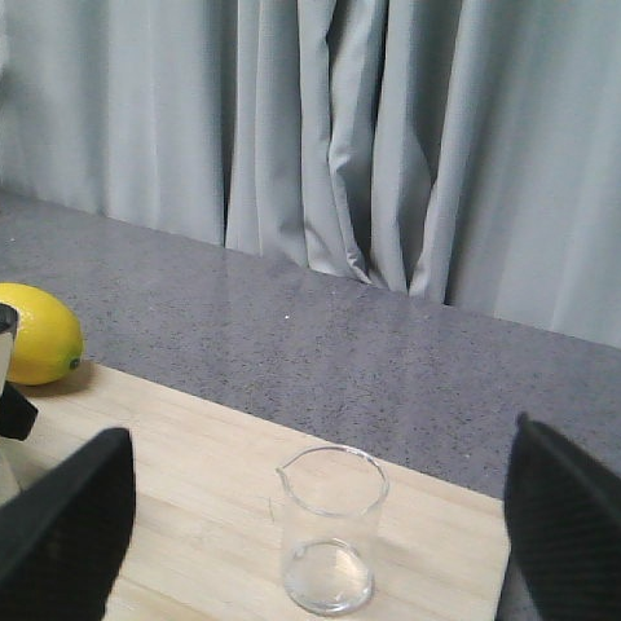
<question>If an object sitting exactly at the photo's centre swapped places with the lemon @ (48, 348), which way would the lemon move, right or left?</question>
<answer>right</answer>
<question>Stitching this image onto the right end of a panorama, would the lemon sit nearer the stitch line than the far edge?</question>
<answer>yes</answer>
